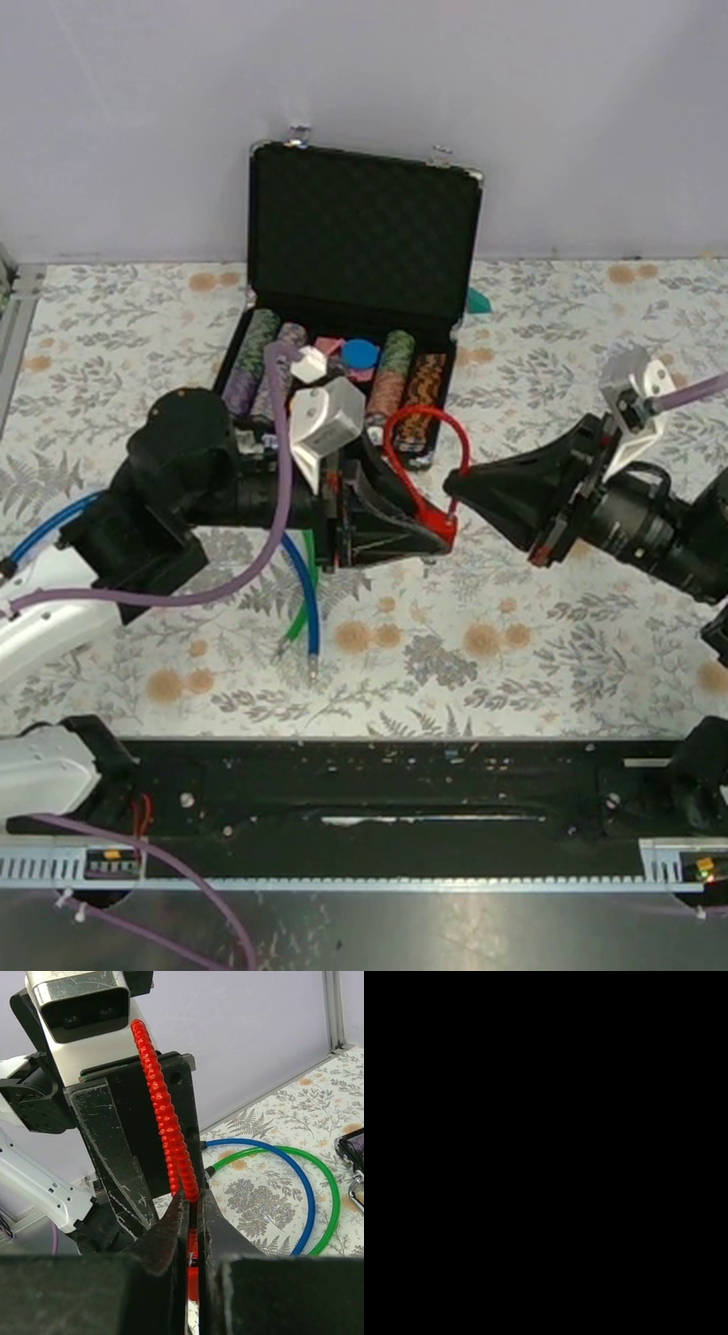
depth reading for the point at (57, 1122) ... 30.4 centimeters
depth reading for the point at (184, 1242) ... 9.1 centimeters
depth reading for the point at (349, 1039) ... 89.2 centimeters
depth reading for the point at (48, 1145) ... 80.6 centimeters
